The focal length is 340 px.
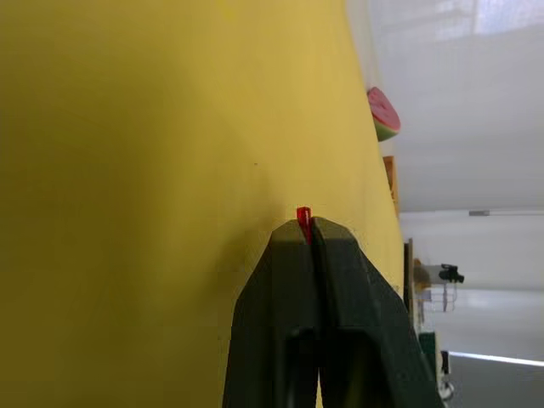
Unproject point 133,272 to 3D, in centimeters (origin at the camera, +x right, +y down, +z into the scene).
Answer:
(-2.8, 1.4, 6.6)

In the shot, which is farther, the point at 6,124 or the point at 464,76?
the point at 464,76

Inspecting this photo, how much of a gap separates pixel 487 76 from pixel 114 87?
0.982 metres

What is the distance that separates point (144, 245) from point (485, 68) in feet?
3.206

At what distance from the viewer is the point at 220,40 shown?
0.323 ft

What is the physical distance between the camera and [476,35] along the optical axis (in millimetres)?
761

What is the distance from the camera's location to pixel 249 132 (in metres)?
0.110

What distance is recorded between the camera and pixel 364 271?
6.7 centimetres

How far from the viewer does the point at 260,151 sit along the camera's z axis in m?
0.115

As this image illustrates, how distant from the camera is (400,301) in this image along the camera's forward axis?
66 millimetres

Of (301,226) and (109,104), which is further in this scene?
(301,226)

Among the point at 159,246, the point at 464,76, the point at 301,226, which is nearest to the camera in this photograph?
the point at 159,246

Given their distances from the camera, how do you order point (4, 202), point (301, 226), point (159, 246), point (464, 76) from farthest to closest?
point (464, 76) → point (301, 226) → point (159, 246) → point (4, 202)

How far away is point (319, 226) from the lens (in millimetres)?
87

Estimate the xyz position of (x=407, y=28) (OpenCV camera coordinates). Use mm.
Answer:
(315, -407, 769)

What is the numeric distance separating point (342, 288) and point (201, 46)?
0.072 m

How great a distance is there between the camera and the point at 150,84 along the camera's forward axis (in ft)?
0.243

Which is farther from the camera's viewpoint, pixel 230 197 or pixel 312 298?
pixel 230 197

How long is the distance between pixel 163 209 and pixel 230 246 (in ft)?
0.087

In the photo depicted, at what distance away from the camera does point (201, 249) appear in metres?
0.083

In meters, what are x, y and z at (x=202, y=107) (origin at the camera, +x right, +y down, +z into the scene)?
(-0.018, -0.025, 0.088)

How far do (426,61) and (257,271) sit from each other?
912 millimetres

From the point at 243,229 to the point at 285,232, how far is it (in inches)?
0.80
